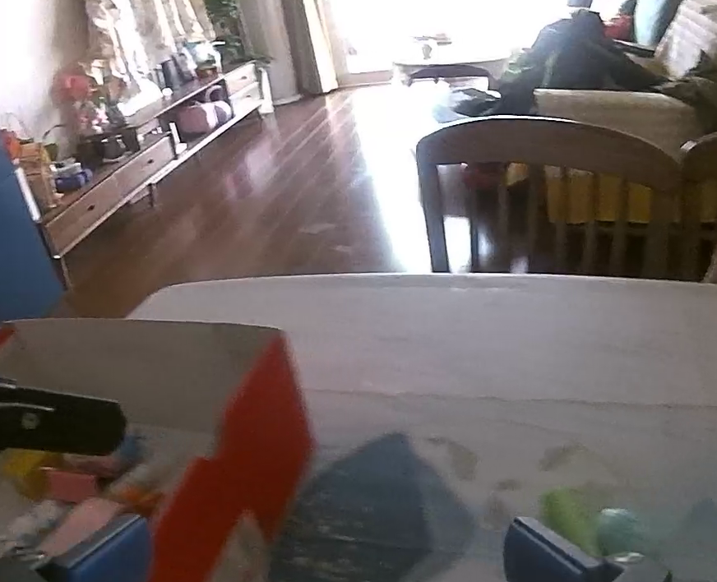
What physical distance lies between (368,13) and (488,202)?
2.810m

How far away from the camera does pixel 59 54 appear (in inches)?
113.49

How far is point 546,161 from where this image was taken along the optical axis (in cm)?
99.8

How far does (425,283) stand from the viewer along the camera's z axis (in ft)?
2.078

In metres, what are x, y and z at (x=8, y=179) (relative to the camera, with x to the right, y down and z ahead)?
(-1.392, -0.498, 2.168)

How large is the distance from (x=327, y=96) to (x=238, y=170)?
5.262 feet

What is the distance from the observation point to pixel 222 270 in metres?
2.496

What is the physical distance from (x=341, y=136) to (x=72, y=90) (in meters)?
1.639

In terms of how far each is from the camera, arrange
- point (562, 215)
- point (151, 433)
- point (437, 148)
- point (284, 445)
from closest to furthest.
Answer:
point (284, 445) < point (151, 433) < point (437, 148) < point (562, 215)

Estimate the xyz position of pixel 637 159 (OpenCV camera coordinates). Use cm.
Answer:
(43.9, -22.1, 88.9)

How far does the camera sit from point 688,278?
0.960m

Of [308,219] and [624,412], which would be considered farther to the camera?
[308,219]

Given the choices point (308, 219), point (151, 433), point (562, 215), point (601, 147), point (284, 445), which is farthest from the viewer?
point (308, 219)

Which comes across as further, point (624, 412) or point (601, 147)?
point (601, 147)

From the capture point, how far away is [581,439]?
418mm

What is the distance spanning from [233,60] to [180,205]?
1688mm

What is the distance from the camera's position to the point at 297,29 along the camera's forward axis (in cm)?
462.6

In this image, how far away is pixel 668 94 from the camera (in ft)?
5.655

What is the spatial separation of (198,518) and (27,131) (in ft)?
9.850

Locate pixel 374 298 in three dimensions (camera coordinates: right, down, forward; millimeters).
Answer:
(16, 8, 625)

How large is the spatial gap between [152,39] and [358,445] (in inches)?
147.30

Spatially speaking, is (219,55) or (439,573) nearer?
(439,573)

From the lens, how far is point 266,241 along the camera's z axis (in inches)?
104.46
